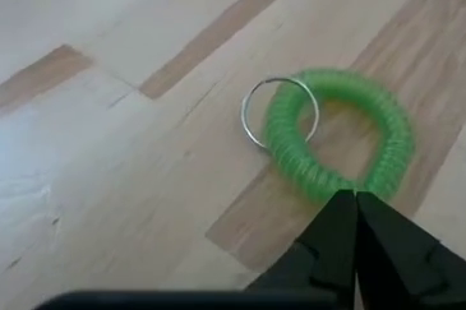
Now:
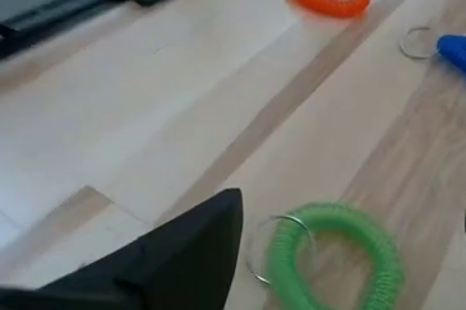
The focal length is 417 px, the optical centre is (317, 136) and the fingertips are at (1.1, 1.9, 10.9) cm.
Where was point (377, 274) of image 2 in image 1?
[386, 142]
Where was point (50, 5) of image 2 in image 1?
out of view
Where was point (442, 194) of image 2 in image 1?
[458, 71]
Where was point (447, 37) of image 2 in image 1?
out of view
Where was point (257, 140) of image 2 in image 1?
[257, 7]
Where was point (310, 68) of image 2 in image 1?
out of view
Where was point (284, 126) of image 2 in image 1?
out of view
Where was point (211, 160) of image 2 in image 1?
[205, 24]
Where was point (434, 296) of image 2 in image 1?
[446, 171]
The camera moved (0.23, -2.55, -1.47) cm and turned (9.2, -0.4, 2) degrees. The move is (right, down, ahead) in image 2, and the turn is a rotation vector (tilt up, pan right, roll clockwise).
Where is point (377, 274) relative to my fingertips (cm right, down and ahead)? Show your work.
Match in image 1: (386, 142)
Lens distortion: small
Corrected for the turn = (386, 142) rotated by (-9.2, 0.4, -2) degrees = (391, 207)
Shift in y = 207 − 274 = -67 px
Pixels from centre = 207 − 136 = 71 px
Depth = (focal length × move down − pixels from centre × move ahead) ÷ shift = (417 × (-2.55) − 71 × (-1.47)) ÷ (-67) = (-1063.35 − (-104.37)) ÷ (-67) = -958.98 ÷ (-67) = 14.3 cm
Right of the camera = (x − centre x) × depth ÷ focal length = (377 − 317) × 14.3 ÷ 417 = 2.1 cm
Down from the camera = (y − centre y) × depth ÷ focal length = (274 − 136) × 14.3 ÷ 417 = 4.7 cm
From the fingertips = (right, down, depth) − fingertips = (2.1, 4.7, 14.3) − (1.1, 1.9, 10.9) = (1.0, 2.8, 3.4) cm
Between the fingers? no
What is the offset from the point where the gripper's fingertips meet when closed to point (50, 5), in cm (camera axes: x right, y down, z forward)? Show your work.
Match in image 1: out of view, so can't triangulate
Depth by eye ≈ 25.2 cm
Right of the camera ≈ -16.3 cm
Down from the camera ≈ -8.0 cm
From the fingertips = (right, down, depth) − fingertips = (-16.3, -8.0, 25.2) − (1.1, 1.9, 10.9) = (-17.4, -9.9, 14.3) cm
Between the fingers? no
